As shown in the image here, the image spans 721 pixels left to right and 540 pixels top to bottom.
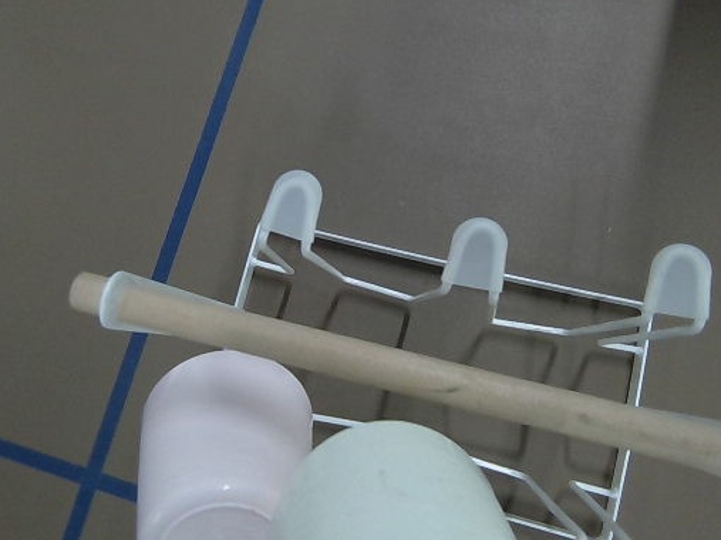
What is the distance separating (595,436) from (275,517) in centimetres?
10.0

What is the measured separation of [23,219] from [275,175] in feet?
0.533

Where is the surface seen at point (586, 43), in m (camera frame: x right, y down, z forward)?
(0.138, -0.139, 0.403)

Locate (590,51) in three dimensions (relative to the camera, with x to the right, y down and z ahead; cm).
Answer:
(14.0, -13.3, 40.2)

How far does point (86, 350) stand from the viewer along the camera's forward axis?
39.6 centimetres

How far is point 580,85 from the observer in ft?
1.309

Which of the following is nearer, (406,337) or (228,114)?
(406,337)

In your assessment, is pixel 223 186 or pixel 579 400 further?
pixel 223 186

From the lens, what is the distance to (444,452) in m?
0.175

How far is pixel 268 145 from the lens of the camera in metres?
0.408

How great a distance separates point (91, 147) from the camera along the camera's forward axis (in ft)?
1.366

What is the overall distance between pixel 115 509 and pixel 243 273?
156 millimetres

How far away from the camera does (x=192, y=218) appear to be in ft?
1.326

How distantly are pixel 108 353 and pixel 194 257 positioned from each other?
7.7 centimetres

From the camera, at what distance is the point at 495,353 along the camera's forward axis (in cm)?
37.8

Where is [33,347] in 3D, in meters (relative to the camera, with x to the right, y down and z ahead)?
(-0.200, 0.047, 0.399)

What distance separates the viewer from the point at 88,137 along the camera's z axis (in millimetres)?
418

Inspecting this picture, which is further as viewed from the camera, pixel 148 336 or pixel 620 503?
pixel 148 336

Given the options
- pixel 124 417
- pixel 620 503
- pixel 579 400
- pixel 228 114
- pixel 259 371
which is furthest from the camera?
pixel 228 114

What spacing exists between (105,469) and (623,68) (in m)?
0.390

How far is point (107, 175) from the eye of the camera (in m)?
0.413

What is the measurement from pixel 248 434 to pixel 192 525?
0.038m

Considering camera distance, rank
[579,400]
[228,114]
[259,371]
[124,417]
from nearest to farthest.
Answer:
1. [579,400]
2. [259,371]
3. [124,417]
4. [228,114]
